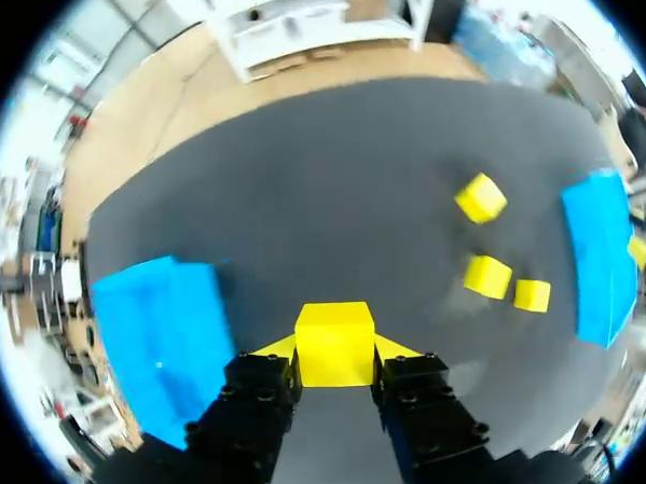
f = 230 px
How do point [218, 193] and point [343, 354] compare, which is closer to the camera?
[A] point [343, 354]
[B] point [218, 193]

[A]

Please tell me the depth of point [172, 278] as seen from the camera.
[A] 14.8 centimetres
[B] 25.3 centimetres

[A]

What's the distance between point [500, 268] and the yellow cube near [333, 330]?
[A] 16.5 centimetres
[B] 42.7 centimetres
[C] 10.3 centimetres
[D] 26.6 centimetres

[A]

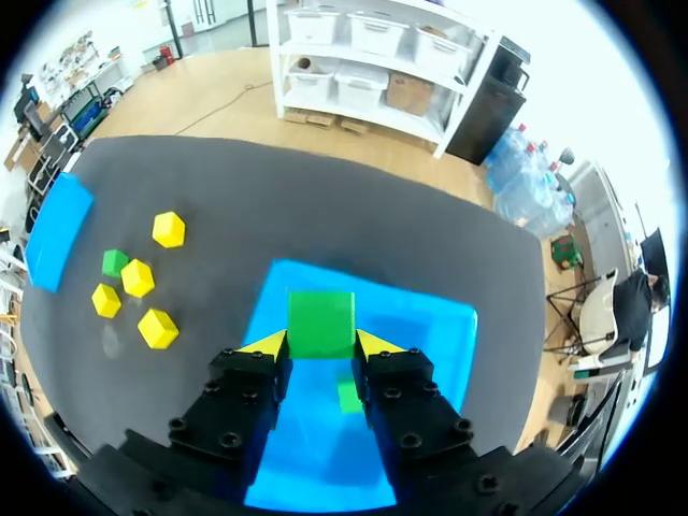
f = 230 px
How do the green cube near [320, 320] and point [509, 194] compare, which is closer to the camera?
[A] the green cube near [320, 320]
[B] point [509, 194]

[A]

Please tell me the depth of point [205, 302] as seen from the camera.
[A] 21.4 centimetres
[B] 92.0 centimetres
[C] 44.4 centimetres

[A]

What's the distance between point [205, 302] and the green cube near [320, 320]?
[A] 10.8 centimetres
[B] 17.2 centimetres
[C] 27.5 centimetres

[B]

